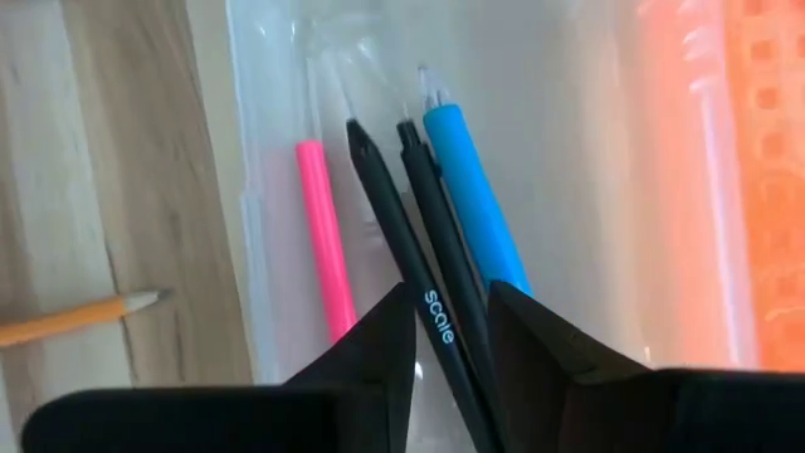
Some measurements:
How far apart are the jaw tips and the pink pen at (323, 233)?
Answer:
0.051 m
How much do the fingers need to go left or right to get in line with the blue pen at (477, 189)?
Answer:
right by 0.011 m
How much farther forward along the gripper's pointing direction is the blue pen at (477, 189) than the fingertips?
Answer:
0.031 m
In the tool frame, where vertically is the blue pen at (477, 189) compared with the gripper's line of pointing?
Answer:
up by 0.021 m
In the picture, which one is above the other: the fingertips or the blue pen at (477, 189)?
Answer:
the blue pen at (477, 189)
